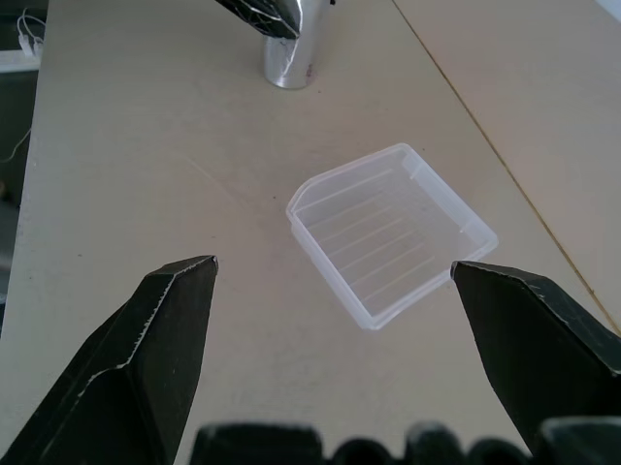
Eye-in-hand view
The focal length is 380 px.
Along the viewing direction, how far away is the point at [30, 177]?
Around 26.2 cm.
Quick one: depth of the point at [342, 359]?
Around 24.0 cm.
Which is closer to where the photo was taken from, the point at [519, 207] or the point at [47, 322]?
The point at [47, 322].
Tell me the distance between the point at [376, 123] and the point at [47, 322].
Around 30.8 cm.
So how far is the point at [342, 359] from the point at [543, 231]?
Around 23.1 cm.
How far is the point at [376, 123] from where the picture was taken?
Around 37.1 cm.
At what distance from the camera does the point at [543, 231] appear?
Around 34.2 cm.
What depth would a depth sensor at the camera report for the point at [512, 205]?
Around 35.1 cm.
